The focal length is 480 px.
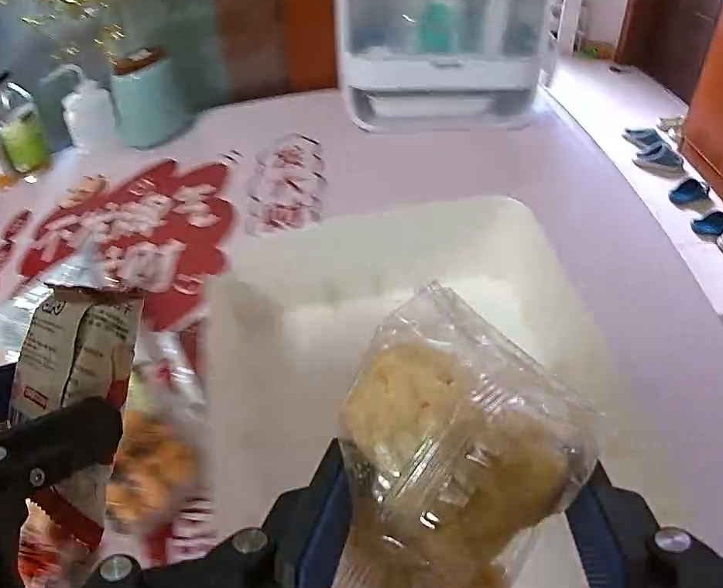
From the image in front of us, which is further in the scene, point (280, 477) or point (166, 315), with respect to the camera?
point (166, 315)

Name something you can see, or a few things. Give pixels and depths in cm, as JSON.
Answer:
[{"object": "white box", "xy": [271, 271], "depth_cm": 36.6}]

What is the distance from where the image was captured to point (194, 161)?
59.6 centimetres

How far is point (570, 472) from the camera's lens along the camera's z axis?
0.290ft

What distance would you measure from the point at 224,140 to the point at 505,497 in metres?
0.636

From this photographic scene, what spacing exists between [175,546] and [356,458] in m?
0.262

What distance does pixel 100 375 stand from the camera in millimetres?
134

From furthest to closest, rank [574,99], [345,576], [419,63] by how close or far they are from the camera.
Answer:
[574,99] > [419,63] > [345,576]

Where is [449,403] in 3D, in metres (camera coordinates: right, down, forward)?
(0.018, 0.023, 0.096)

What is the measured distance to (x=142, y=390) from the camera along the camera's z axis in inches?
14.03

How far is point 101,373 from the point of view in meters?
0.134

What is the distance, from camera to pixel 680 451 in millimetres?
281

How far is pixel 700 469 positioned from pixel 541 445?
294mm

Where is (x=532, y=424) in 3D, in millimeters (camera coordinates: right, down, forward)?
(35, 27, 92)

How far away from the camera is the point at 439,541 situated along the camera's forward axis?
0.092m

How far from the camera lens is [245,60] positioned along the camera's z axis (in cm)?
69.6

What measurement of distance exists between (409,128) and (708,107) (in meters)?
1.796

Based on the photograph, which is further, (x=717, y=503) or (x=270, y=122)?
(x=270, y=122)
